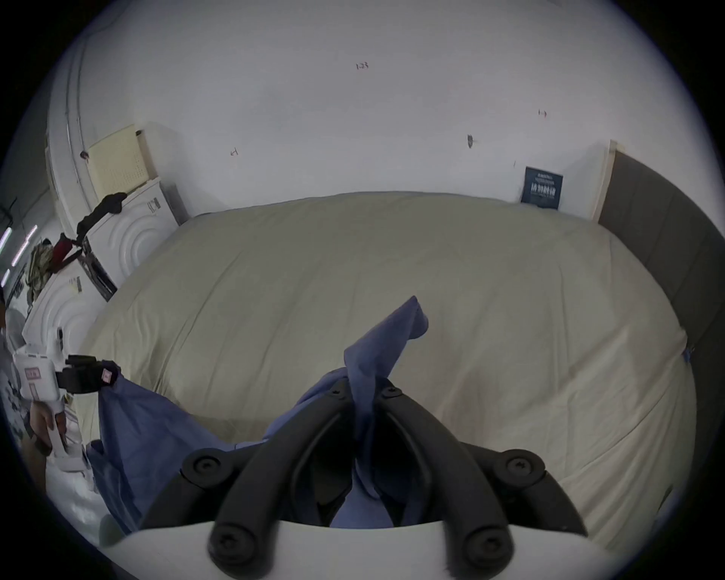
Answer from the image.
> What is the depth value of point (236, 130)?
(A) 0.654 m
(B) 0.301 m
A
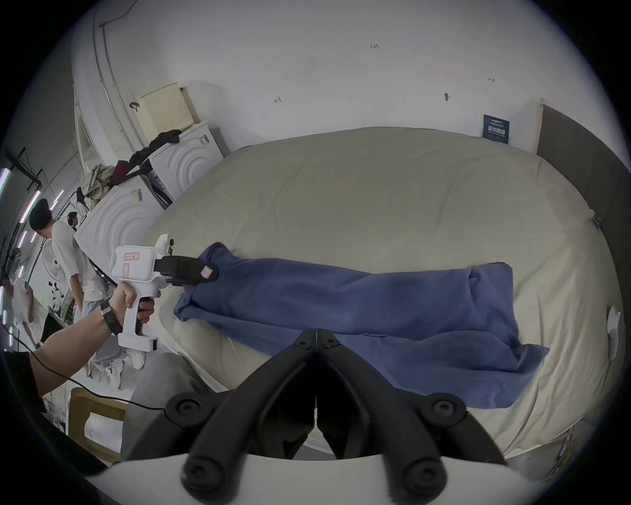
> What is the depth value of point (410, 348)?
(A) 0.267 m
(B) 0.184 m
B
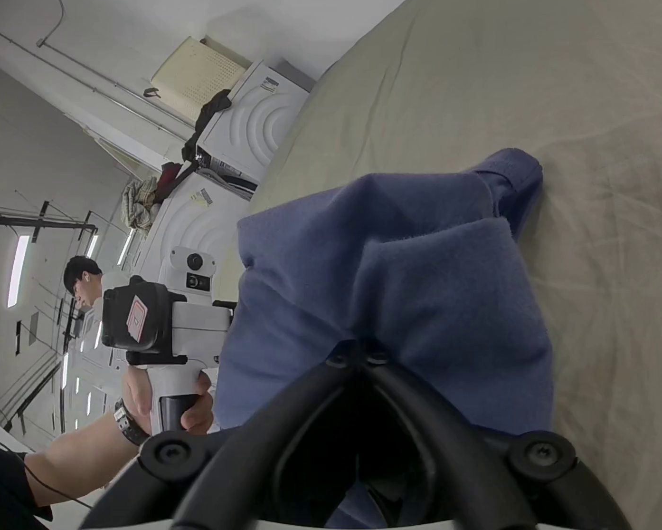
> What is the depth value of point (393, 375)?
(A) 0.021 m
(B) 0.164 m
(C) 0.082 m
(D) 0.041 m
C
